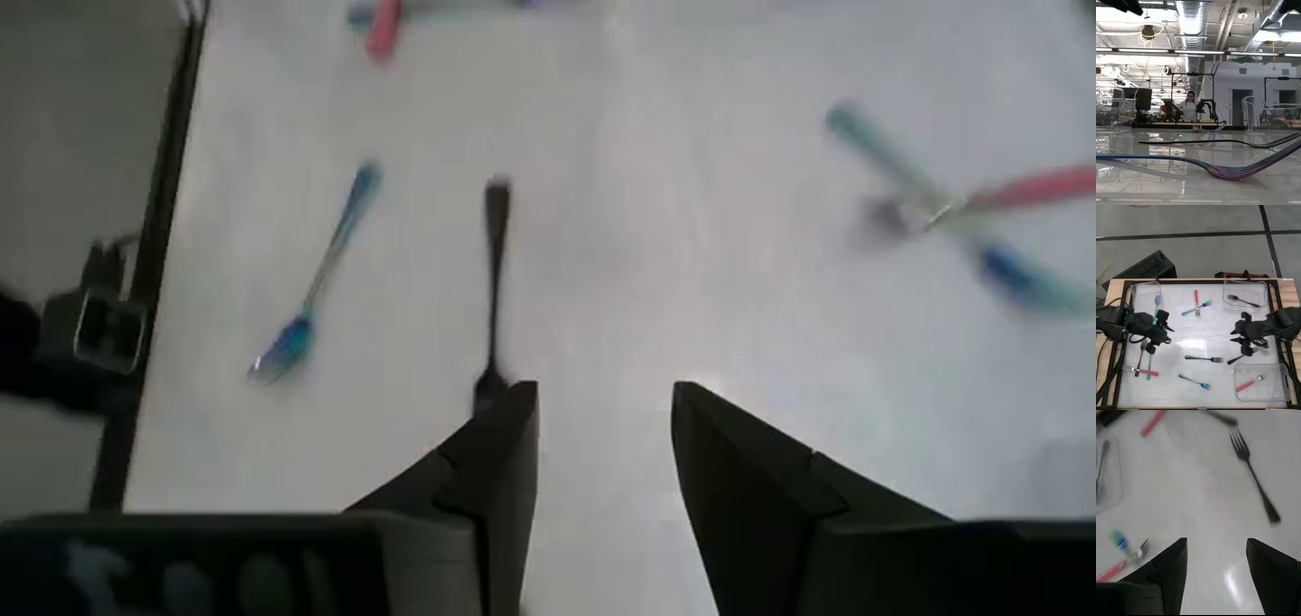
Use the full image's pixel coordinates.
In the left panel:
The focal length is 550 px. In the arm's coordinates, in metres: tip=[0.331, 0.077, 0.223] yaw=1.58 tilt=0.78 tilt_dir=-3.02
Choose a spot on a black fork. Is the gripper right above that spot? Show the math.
Black fork: pixel (493, 293)
Where the gripper would land: (622, 501)
Gap right in the picture ≈ -0.082 m
Gap up in the picture ≈ 0.137 m
Picture right, in the arm's axes = (cos(yaw), sin(yaw)) = (cos(1.58), sin(1.58)) = (-0.009, 1.000)
Picture up, in the arm's axes = (-sin(yaw), cos(yaw)) = (-1.000, -0.009)
Move = gap right × picture right + gap up × picture up = -0.082 × (-0.009, 1.000) + 0.137 × (-1.000, -0.009) = (-0.136, -0.083) m
New position = tip + move = (0.331, 0.077) + (-0.136, -0.083) = (0.195, -0.006) m
Distance to move = √((-0.136)² + (-0.083)²) = 0.159 m
Lined up (within 0.02 m)? 0.159 ≥ 0.02, so no
